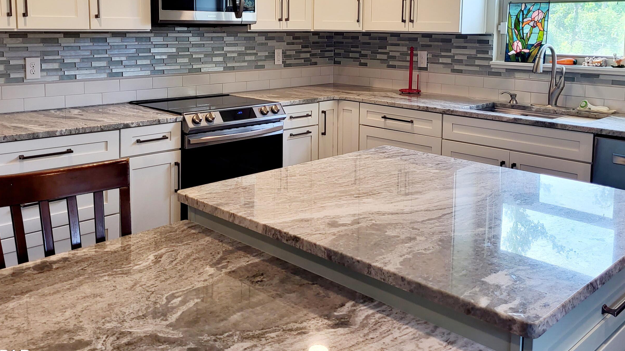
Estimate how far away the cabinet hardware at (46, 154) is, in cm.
280.3
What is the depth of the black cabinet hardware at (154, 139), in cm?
320.3
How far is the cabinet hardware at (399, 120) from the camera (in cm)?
392.2
